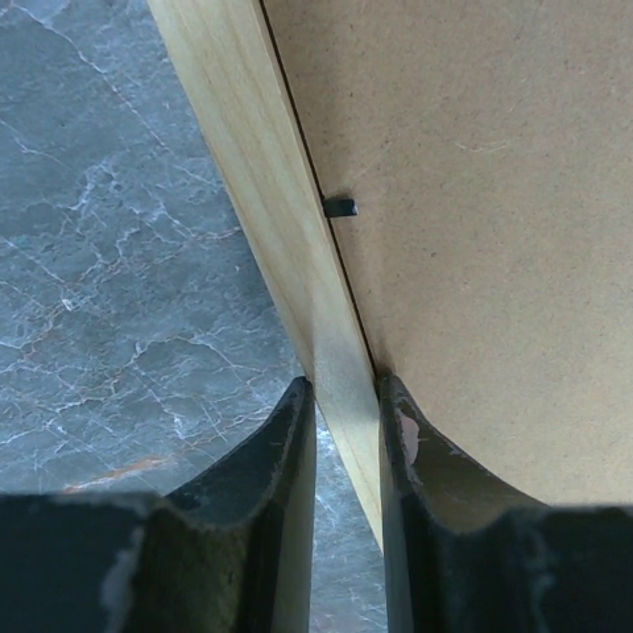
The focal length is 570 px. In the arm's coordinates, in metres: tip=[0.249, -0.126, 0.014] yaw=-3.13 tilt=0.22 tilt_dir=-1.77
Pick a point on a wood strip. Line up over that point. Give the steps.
Wood strip: at (212, 29)
Spot straight below the gripper: (347, 374)
Error right in the picture: about -0.022 m
Error up in the picture: about 0.087 m
Picture right, in the arm's axes = (cos(yaw), sin(yaw)) = (cos(-3.13), sin(-3.13)) = (-1.000, -0.012)
Picture up, in the arm's axes = (-sin(yaw), cos(yaw)) = (0.012, -1.000)
Move = error right * picture right + error up * picture up = -0.022 * (-1.000, -0.012) + 0.087 * (0.012, -1.000) = (0.023, -0.087) m
Target = tip + move = (0.249, -0.126) + (0.023, -0.087) = (0.272, -0.213) m
Length of the move = sqrt(0.023^2 + (-0.087)^2) = 0.090 m
Lined up before moving (within 0.02 m)? 0.090 >= 0.02, so no
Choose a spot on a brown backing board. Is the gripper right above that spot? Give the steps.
Brown backing board: at (620, 164)
Spot straight below the gripper: (347, 374)
Error right in the picture: about 0.056 m
Error up in the picture: about 0.060 m
Picture right, in the arm's axes = (cos(yaw), sin(yaw)) = (cos(-3.13), sin(-3.13)) = (-1.000, -0.012)
Picture up, in the arm's axes = (-sin(yaw), cos(yaw)) = (0.012, -1.000)
Move = error right * picture right + error up * picture up = 0.056 * (-1.000, -0.012) + 0.060 * (0.012, -1.000) = (-0.055, -0.061) m
Target = tip + move = (0.249, -0.126) + (-0.055, -0.061) = (0.194, -0.187) m
Length of the move = sqrt((-0.055)^2 + (-0.061)^2) = 0.082 m
Lined up (within 0.02 m)? 0.082 >= 0.02, so no
